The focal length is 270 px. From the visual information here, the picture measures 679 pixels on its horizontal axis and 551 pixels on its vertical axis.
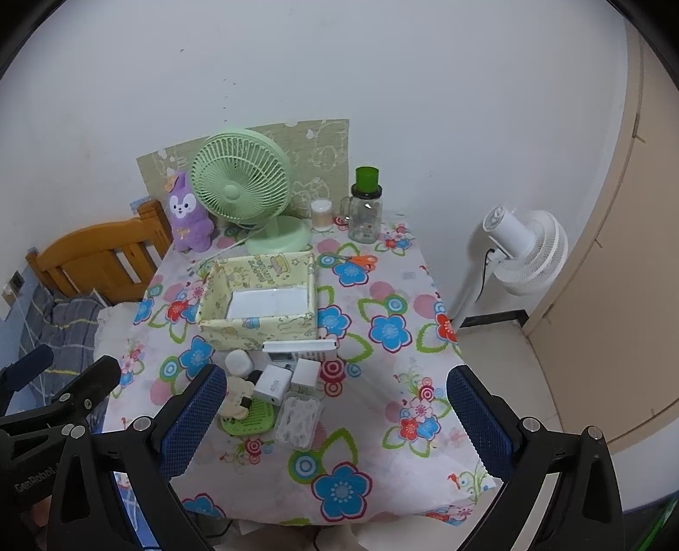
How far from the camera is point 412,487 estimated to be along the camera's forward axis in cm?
28.0

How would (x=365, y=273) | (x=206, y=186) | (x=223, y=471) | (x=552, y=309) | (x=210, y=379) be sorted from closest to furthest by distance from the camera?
1. (x=210, y=379)
2. (x=223, y=471)
3. (x=206, y=186)
4. (x=365, y=273)
5. (x=552, y=309)

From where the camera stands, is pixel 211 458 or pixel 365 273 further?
pixel 365 273

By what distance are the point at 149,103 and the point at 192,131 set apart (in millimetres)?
160

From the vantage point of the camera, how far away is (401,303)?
0.53m

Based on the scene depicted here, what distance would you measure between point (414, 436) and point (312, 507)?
0.616ft

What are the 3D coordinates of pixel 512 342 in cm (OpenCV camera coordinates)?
(97.9, 36.0, 123.3)

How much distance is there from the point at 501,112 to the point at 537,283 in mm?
498

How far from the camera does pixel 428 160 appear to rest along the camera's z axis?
25.96 inches

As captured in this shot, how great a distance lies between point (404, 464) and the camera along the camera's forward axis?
1.006 ft

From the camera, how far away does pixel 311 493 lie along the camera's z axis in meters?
0.28

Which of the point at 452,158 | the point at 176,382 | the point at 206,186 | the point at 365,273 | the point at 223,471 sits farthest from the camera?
the point at 452,158

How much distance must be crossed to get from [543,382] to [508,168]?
3.726 feet

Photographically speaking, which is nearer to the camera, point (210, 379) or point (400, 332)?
point (210, 379)

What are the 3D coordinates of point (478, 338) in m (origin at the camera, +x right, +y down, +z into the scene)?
(0.753, 0.332, 1.271)

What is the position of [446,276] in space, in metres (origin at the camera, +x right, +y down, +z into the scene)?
(0.425, -0.001, 0.991)

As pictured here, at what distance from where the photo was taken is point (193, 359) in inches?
17.07

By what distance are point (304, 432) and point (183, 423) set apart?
0.32 m

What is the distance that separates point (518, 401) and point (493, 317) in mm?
495

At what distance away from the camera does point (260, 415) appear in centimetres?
35.8

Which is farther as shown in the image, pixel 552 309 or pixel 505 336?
pixel 505 336

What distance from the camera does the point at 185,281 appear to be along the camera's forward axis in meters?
0.58

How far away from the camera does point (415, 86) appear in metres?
0.51
